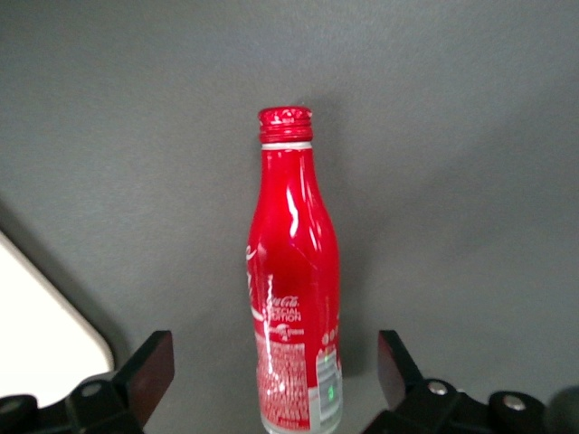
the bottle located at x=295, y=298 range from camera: 16.7 cm
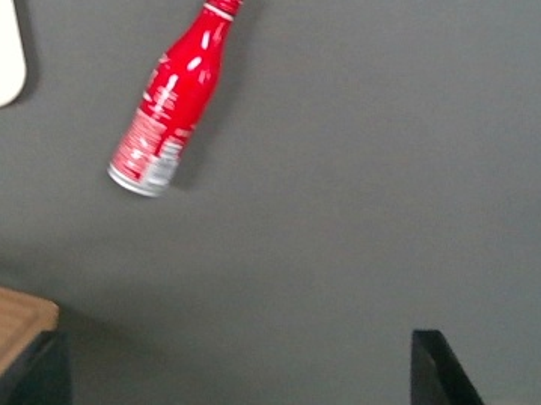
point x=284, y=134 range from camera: 53.1 cm
